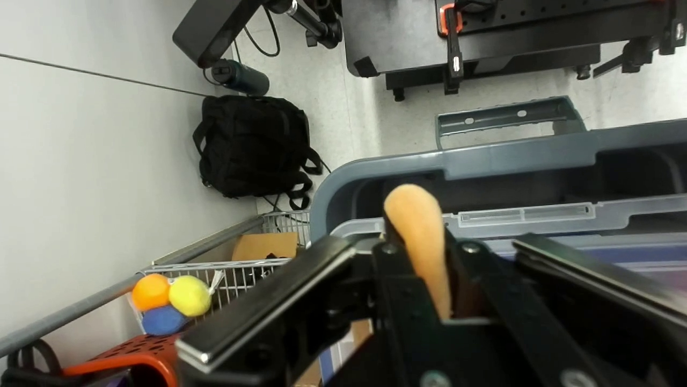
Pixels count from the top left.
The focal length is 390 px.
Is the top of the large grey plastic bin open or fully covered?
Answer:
The top of the large grey plastic bin is open.
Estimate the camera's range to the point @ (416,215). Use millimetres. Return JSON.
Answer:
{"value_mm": 149}
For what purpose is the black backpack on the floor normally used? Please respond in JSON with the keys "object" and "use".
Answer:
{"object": "black backpack", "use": "carrying personal belongings on the back"}
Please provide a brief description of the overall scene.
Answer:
The photograph shows an indoor area with a pale floor and a white wall, viewed from above past a dark gripper with an orange-tan, rounded object between its jaws. Grey plastic containers occupy the area beyond the gripper, with dark equipment at the top of the view. A black bag, a bottle and a wire basket with colourful round items nearby are visible on the left.
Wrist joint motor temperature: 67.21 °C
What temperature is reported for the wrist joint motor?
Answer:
67.21 °C
